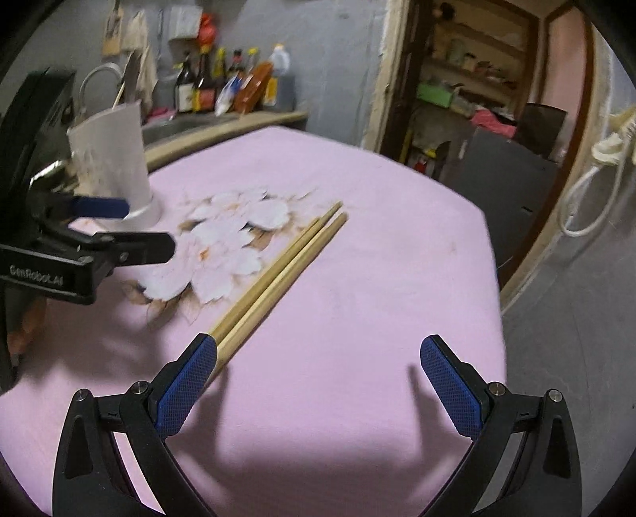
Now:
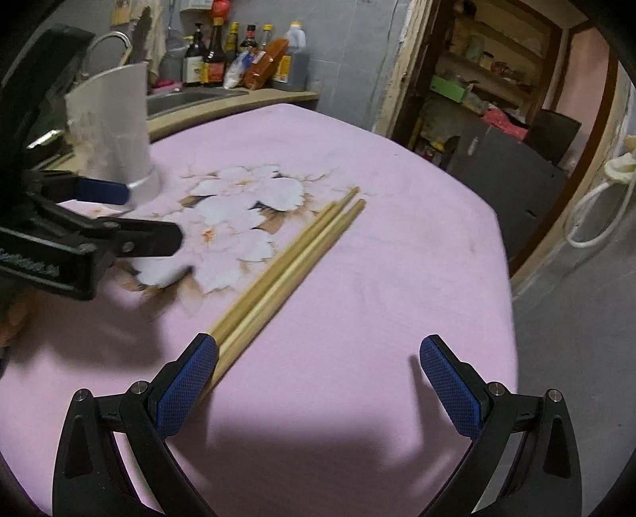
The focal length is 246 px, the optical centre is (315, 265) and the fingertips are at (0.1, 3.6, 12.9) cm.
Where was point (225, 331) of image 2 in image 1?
[220, 335]
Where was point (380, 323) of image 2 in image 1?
[364, 326]
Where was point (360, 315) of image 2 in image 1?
[343, 320]
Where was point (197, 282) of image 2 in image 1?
[195, 294]
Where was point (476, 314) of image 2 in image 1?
[460, 313]
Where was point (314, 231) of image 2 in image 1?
[299, 245]
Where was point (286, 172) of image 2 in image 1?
[273, 193]
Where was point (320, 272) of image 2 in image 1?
[305, 281]
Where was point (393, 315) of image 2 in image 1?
[376, 318]
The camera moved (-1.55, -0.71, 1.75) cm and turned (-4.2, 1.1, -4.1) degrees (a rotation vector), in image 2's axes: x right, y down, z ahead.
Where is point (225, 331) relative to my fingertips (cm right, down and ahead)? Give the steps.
Match in image 1: (220, 335)
Lens distortion: small
Corrected for the turn = (220, 335) rotated by (4.2, -1.1, 4.1) degrees = (212, 309)
Disparity in y = 309 - 331 = -22 px
Pixels from centre = 309 - 265 = 44 px
Depth = (focal length · move down - pixels from centre · move ahead) / disparity = (246 · (-0.71) - 44 · 1.75) / (-22) = (-174.66 - 77) / (-22) = -251.66 / (-22) = 11.4 cm
Right of the camera ≈ -4.5 cm
Down from the camera ≈ 3.3 cm
From the fingertips = (right, down, depth) - fingertips = (-4.5, 3.3, 11.4) - (0.1, 3.6, 12.9) = (-4.6, -0.3, -1.5) cm
Between the fingers? maybe
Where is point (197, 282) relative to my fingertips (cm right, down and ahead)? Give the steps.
Match in image 1: (195, 294)
Lens distortion: too large to triangulate
Estimated depth ≈ 14.1 cm
Right of the camera ≈ -7.4 cm
Down from the camera ≈ 1.0 cm
From the fingertips = (right, down, depth) - fingertips = (-7.4, 1.0, 14.1) - (0.1, 3.6, 12.9) = (-7.5, -2.6, 1.2) cm
Between the fingers? no
